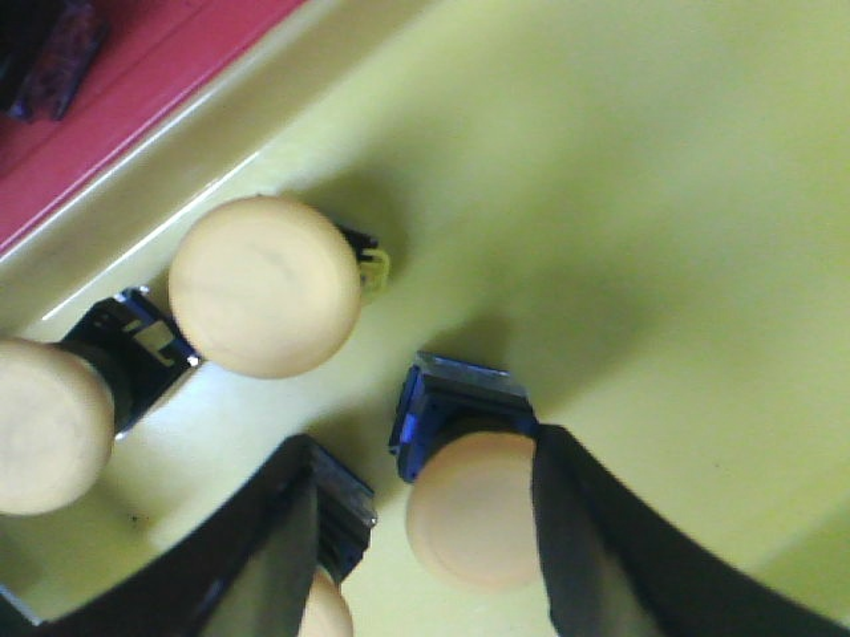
Pushing it toward the image centre, which direction does the yellow button at pixel (263, 279) go: right or left?
right
Nudging the yellow button at pixel (263, 279) so it sits further from the image's vertical centre line means moving it which way, right or left?
left
